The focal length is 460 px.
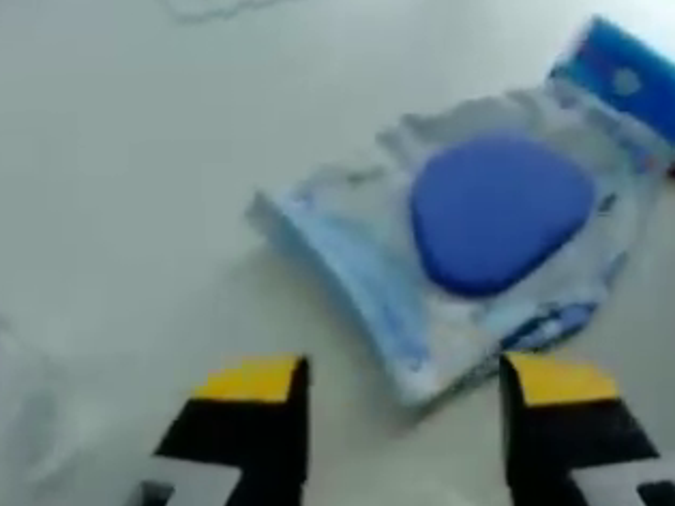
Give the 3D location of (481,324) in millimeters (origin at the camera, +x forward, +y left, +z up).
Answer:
(171, -55, -29)

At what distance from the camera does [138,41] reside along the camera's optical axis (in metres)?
0.283

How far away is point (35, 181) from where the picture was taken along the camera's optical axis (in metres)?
0.212

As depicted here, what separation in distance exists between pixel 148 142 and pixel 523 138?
20.7 cm

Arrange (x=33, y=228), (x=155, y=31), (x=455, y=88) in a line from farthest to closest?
1. (x=155, y=31)
2. (x=455, y=88)
3. (x=33, y=228)

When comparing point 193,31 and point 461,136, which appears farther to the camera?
point 193,31

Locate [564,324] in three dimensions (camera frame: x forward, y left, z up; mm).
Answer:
(174, -94, -33)

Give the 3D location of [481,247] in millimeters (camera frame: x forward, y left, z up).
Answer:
(188, -61, 1)

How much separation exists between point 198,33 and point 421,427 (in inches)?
11.31

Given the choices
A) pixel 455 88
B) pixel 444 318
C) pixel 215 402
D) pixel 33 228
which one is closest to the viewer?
pixel 215 402

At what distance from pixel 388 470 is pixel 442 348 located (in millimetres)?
50

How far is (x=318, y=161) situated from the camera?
22.8 centimetres

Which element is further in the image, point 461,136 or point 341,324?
point 461,136

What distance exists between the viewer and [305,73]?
10.57 inches

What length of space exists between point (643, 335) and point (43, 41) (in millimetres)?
448

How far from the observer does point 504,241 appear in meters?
0.191

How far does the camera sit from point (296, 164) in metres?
0.227

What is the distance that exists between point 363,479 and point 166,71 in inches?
10.09

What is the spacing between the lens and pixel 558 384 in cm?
9.5

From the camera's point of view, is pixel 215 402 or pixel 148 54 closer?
pixel 215 402

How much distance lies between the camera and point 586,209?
205 mm

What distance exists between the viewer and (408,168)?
210 mm

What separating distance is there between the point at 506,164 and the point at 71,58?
30.4 centimetres
